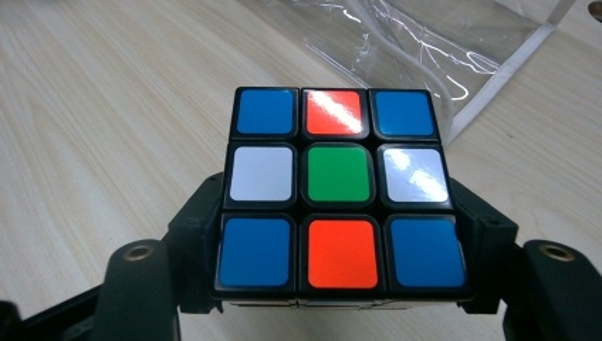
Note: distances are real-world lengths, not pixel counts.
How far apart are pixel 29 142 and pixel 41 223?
0.062m

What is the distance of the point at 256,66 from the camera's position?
0.788 feet

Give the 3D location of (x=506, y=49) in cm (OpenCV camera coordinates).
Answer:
(17.6, -10.4, 26.2)

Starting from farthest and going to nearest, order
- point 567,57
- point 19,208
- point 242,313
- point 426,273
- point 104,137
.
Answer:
1. point 567,57
2. point 104,137
3. point 19,208
4. point 242,313
5. point 426,273

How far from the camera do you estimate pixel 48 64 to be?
0.232 metres

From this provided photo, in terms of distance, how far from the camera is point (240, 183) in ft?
0.258

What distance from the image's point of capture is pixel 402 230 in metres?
0.072

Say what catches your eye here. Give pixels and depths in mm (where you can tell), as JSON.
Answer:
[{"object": "clear plastic bag", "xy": [433, 43]}, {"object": "scrambled colour puzzle cube", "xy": [338, 192], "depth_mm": 77}]

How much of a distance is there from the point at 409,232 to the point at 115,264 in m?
0.063

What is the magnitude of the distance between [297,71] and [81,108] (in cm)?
15.5

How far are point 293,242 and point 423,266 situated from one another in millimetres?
30

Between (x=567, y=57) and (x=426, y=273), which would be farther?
(x=567, y=57)

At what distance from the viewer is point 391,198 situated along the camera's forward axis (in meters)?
0.077

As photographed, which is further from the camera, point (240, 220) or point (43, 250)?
point (43, 250)

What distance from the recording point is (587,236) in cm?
18.0

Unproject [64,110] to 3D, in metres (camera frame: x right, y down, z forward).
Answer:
(-0.163, -0.041, 0.211)

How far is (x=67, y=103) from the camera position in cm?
21.4

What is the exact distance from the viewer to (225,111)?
8.52 inches
